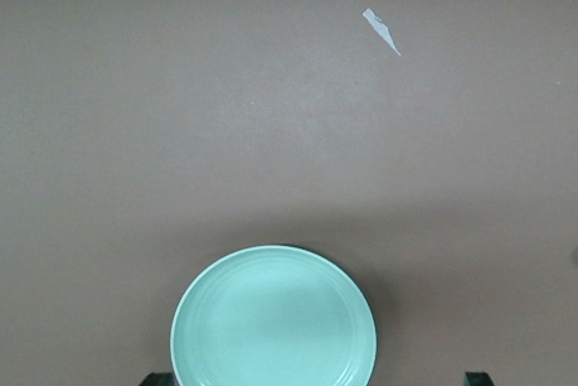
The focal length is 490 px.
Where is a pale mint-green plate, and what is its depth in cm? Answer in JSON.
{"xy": [273, 331], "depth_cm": 49.2}
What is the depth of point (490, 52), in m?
0.479
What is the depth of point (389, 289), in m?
0.497
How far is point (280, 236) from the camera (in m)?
0.488
